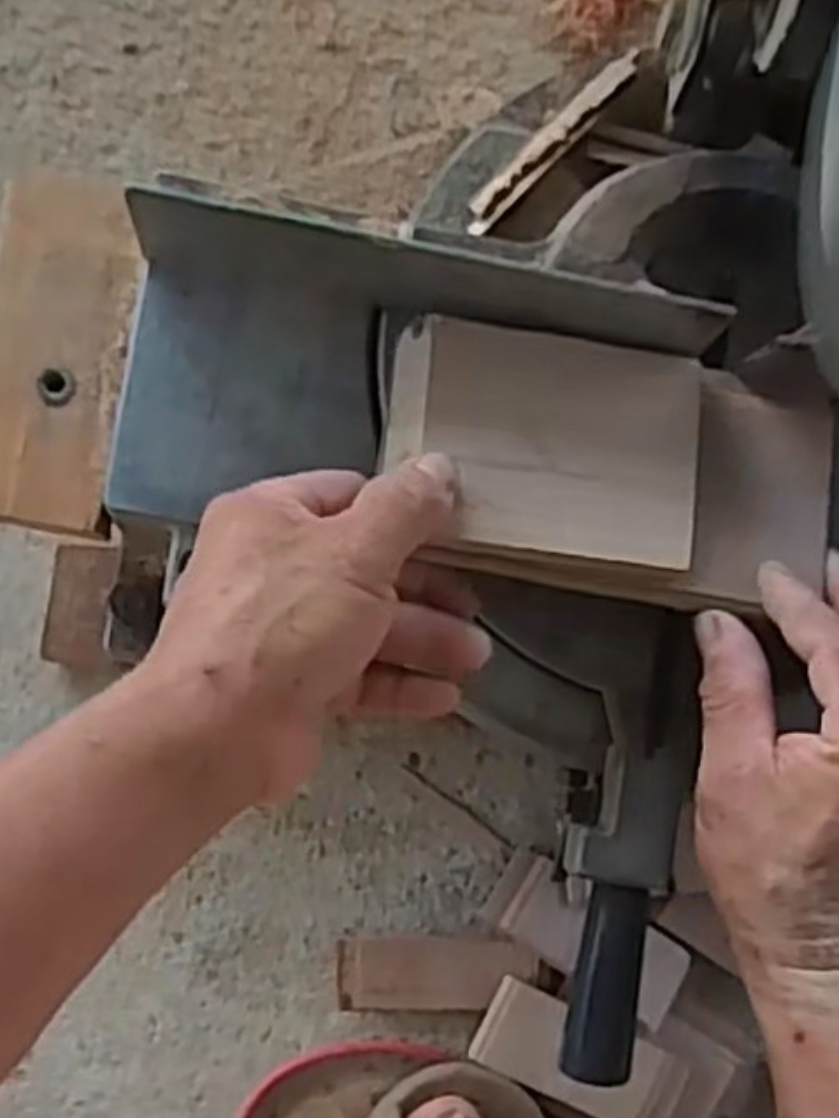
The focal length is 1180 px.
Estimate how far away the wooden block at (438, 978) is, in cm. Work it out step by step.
Endpoints: (337, 972), (540, 972)
Real span ≈ 9.7 cm
Apparent span = 540 − 337 = 203 px
Distance from the camera = focal length × real span ÷ apparent span = 1180 × 9.7 ÷ 203 = 56.4 cm
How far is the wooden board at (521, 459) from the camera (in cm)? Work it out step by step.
Endpoints: (382, 429), (697, 461)
Real span ≈ 11.7 cm
Apparent span = √((697 − 382)² + (461 − 429)²) = 317 px
Distance from the camera = focal length × real span ÷ apparent span = 1180 × 11.7 ÷ 317 = 43.6 cm
